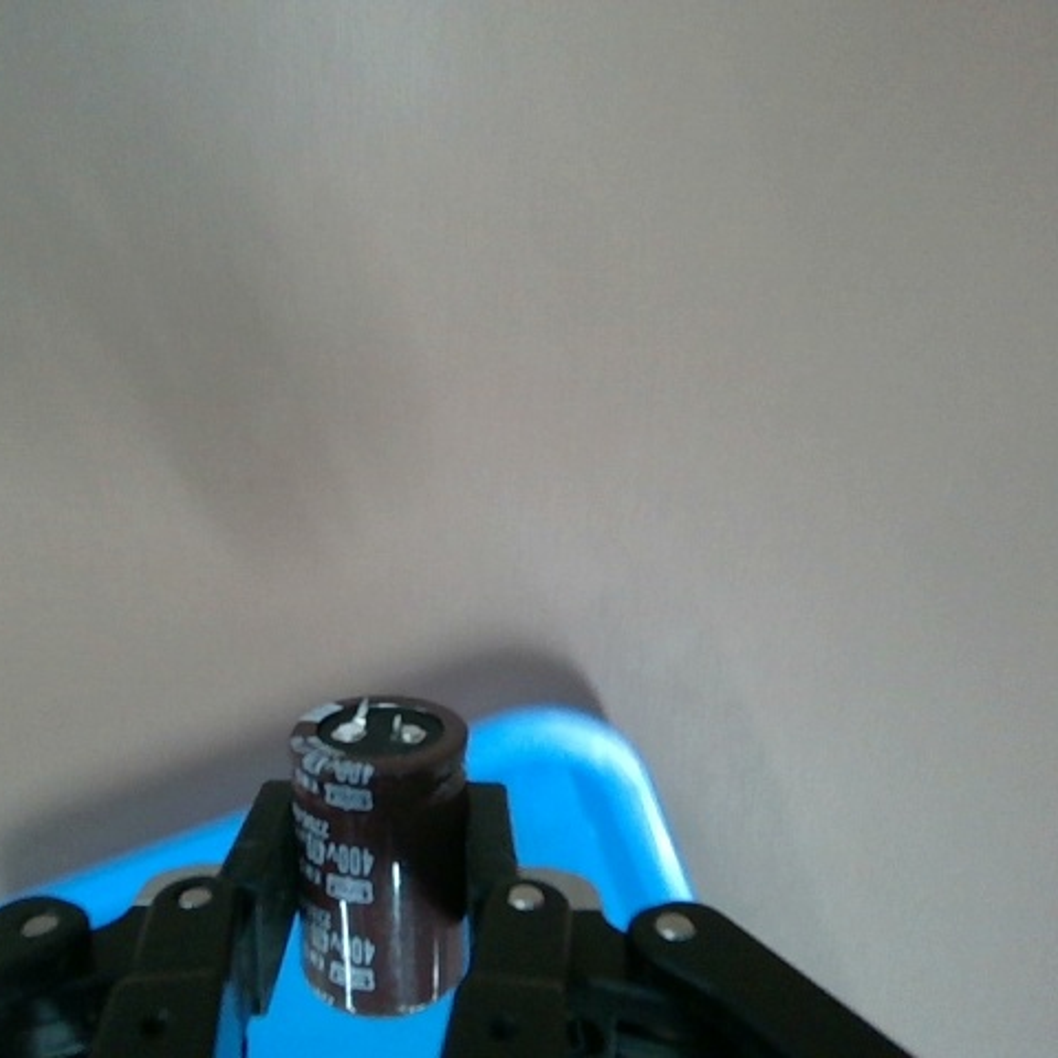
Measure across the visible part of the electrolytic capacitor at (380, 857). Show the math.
Physical size ≈ 5.1 cm
Endpoints: (380, 697), (380, 1017)
Apparent size = 1017 - 697 = 320 px
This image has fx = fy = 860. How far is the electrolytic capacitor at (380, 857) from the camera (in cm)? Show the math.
Depth = focal length * physical size / apparent size = 860 * 5.1 / 320 = 13.7 cm
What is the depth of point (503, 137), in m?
0.251
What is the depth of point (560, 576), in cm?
27.8
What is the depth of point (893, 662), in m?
0.285
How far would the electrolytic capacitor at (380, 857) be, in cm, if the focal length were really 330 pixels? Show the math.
Depth = focal length * physical size / apparent size = 330 * 5.1 / 320 = 5.3 cm
